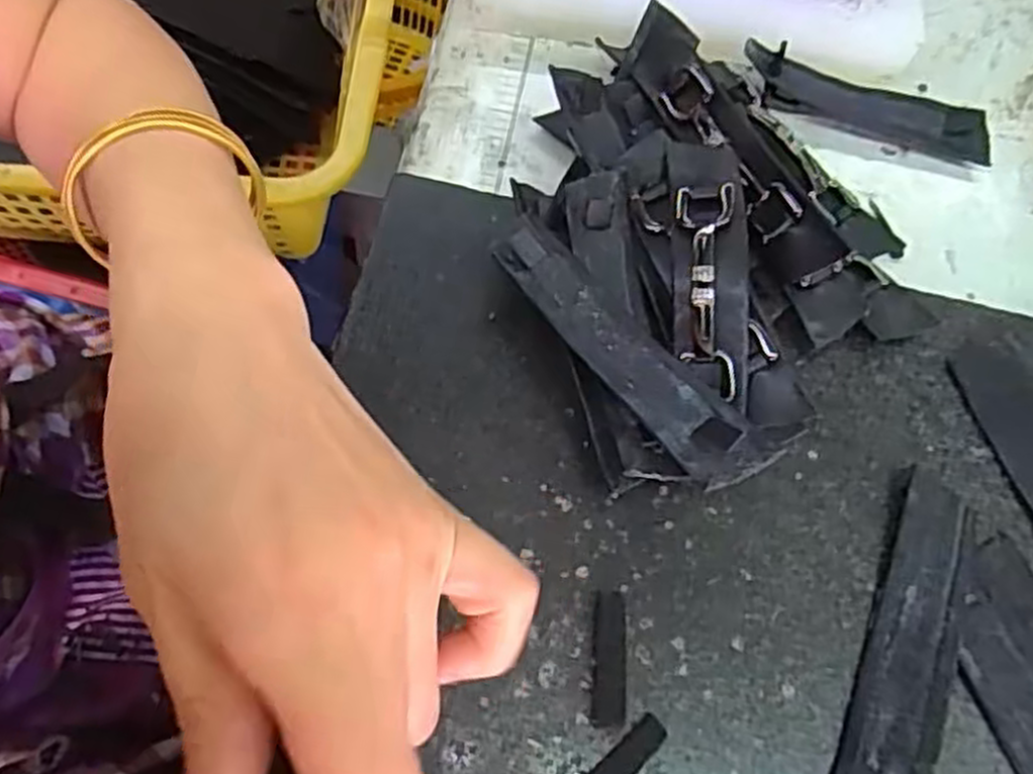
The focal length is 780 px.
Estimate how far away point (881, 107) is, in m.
0.334
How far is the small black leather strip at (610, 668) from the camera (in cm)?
24.3
